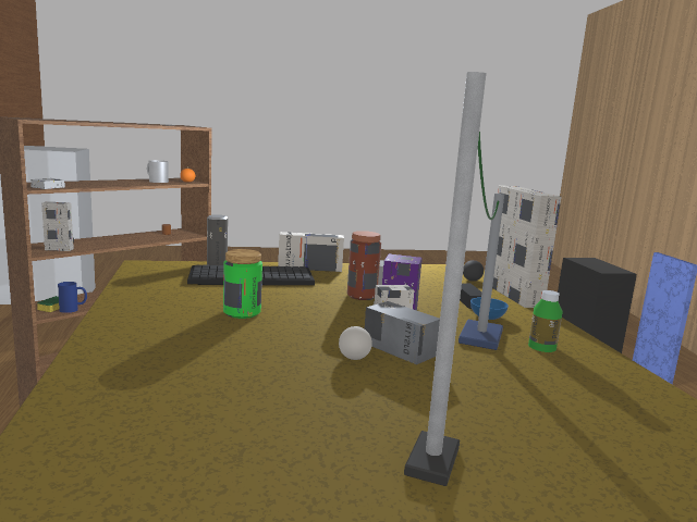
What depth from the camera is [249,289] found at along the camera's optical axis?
111.2cm

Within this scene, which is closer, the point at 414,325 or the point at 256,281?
the point at 414,325

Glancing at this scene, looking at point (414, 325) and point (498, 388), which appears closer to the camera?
point (498, 388)

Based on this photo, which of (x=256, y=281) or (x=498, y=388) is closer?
(x=498, y=388)

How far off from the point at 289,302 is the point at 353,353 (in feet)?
1.11

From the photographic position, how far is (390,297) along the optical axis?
1075 mm

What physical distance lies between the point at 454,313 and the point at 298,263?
92.2cm

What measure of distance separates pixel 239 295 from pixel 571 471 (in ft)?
2.20

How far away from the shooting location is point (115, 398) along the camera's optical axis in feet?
2.58

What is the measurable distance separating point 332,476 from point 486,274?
1.833 feet

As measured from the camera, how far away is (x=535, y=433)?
0.77 meters

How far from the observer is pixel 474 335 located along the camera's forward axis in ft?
3.53

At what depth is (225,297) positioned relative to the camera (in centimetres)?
112.3

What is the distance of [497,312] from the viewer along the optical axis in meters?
1.19

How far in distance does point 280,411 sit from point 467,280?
0.87 meters

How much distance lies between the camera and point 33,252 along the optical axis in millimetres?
2163

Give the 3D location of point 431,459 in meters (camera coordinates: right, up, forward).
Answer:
(0.098, -0.234, 0.665)

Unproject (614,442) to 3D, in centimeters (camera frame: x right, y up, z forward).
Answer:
(35.8, -24.4, 75.9)

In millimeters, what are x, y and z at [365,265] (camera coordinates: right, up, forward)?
(38, -11, 1269)

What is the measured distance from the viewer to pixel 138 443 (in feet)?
2.25

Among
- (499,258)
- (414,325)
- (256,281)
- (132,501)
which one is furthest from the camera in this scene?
(499,258)

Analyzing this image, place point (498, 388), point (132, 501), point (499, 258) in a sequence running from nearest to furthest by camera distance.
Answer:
point (132, 501), point (498, 388), point (499, 258)

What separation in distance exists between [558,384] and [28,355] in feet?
6.81
